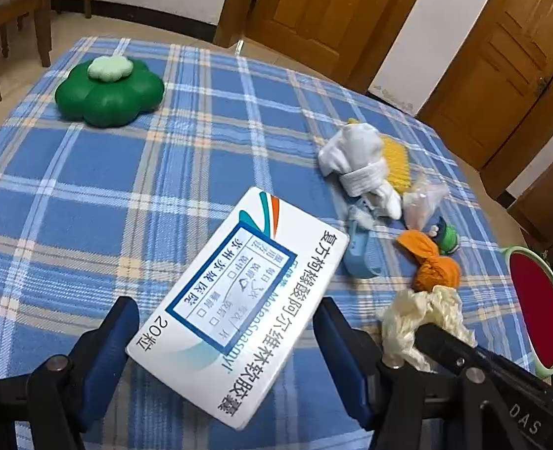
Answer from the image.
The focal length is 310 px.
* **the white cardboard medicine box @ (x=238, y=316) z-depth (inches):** 4.0
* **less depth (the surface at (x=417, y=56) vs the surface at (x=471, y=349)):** surface at (x=471, y=349)
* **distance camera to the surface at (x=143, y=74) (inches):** 8.7
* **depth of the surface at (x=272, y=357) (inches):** 3.8
